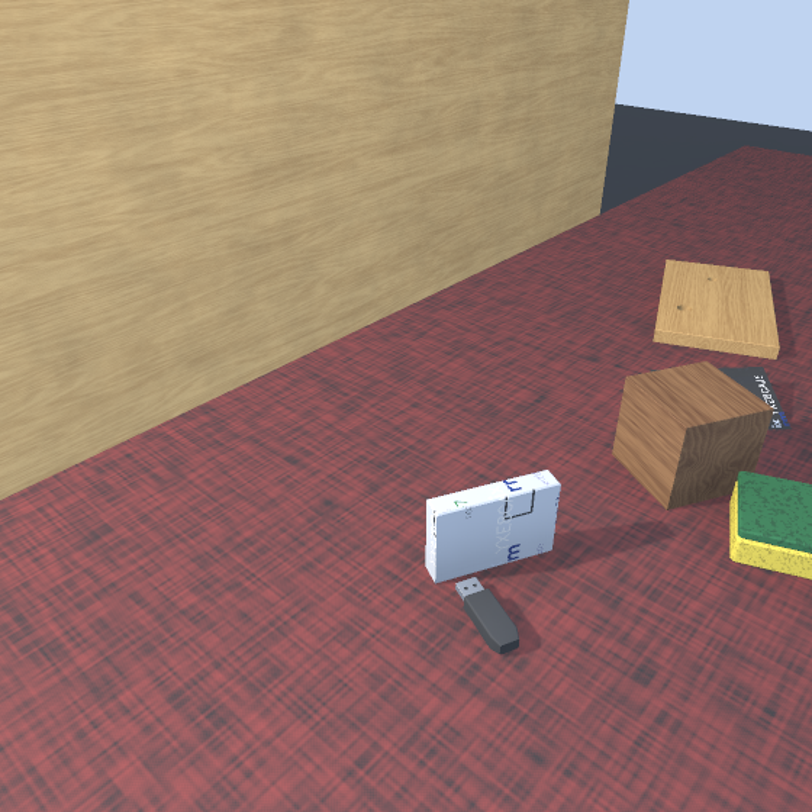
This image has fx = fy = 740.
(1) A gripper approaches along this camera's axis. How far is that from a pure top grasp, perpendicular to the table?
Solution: 57°
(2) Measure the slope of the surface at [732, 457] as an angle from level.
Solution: 90°
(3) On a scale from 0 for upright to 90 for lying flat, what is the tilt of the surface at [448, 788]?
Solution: 90°
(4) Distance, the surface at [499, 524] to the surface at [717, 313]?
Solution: 37.6 cm
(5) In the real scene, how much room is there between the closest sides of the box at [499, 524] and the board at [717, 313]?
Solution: 27.9 cm
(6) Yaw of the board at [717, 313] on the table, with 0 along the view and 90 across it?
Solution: 20°
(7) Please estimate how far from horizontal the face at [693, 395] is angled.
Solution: 0°
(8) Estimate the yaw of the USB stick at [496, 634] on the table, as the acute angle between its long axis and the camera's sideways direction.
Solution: 66°
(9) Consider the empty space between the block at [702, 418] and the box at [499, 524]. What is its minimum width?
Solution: 8.3 cm
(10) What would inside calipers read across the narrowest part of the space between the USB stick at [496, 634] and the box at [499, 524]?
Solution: 0.8 cm
